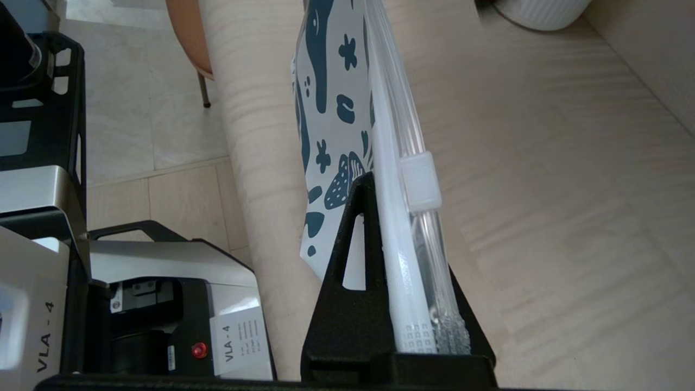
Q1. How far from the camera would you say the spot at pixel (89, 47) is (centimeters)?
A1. 134.5 centimeters

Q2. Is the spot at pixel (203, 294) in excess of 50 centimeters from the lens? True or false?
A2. true

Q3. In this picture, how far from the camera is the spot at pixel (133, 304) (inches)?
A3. 27.9 inches

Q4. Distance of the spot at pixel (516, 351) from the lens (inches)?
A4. 7.2 inches

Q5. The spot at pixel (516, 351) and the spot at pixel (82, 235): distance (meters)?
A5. 0.453 meters

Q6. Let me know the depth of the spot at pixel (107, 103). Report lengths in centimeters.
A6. 121.6 centimeters

